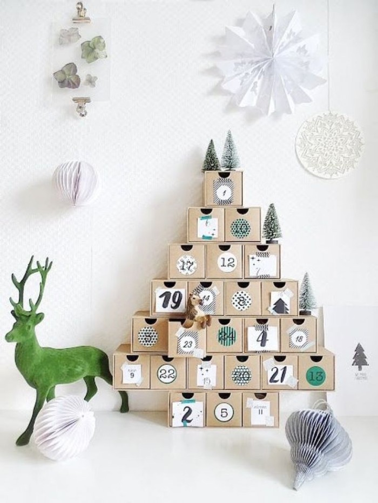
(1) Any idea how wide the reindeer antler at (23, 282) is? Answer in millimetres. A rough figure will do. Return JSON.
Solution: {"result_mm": 55}
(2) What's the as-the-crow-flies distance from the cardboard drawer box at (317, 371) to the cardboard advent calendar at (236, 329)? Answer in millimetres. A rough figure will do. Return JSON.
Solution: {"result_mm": 149}
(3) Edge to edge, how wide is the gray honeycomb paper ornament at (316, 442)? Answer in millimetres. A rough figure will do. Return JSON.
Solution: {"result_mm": 89}
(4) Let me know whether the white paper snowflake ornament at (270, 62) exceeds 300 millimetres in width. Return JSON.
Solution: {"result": false}
